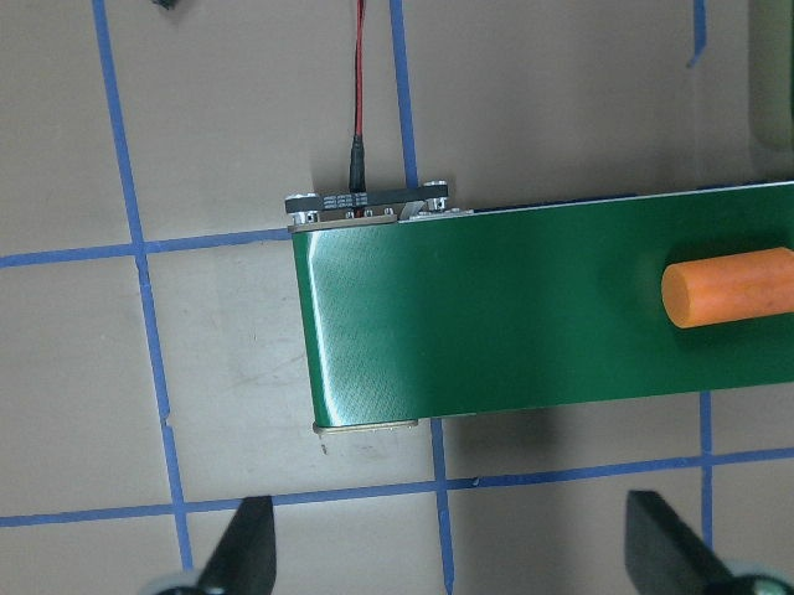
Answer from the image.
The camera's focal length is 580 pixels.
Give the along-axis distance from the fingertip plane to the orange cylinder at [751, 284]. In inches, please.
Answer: About 9.3 inches along the axis.
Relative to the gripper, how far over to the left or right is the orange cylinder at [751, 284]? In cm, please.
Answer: 22.3 centimetres right.
